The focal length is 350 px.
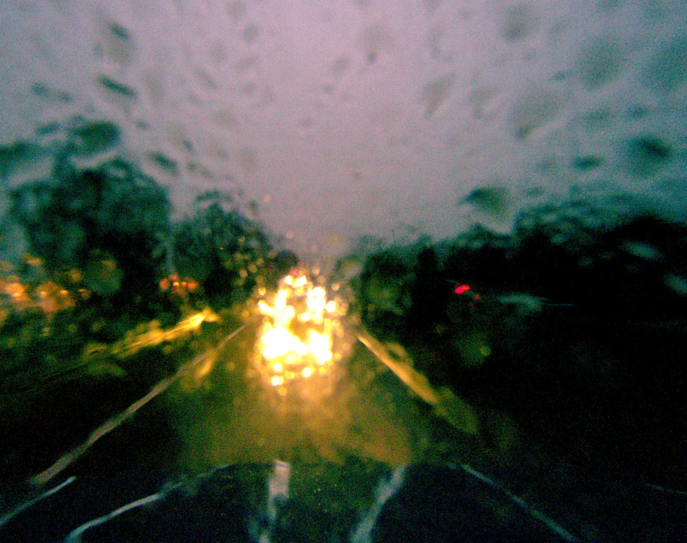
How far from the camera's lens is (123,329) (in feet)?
76.0

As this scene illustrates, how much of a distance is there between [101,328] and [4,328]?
950 inches

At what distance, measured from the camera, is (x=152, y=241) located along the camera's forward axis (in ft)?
27.9

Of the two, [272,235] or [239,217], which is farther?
[272,235]

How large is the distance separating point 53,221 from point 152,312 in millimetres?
12578

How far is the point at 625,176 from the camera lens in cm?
1254

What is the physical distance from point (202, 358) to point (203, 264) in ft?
47.4

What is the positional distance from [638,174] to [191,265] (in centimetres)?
2014

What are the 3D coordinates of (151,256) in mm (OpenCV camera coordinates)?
(-5024, -388, 8513)

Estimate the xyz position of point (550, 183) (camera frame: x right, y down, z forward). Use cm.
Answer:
(670, -293, 1342)

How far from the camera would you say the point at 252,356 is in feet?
26.0

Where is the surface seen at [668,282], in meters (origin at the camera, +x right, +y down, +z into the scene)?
(11.17, 0.42, 14.72)

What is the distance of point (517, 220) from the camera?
59.4 meters

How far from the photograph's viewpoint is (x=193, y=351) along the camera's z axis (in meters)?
8.48

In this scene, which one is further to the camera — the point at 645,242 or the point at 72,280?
the point at 645,242

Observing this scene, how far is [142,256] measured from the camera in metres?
8.50

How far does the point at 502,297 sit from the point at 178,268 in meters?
22.9

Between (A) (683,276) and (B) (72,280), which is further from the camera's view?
(A) (683,276)

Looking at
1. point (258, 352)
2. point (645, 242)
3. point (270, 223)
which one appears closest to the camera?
point (258, 352)

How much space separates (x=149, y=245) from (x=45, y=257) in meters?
2.88

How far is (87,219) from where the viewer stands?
960 centimetres

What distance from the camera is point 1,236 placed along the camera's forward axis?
853cm

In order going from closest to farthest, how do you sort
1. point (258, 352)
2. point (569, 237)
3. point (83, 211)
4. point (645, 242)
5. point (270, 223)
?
point (258, 352), point (83, 211), point (569, 237), point (645, 242), point (270, 223)
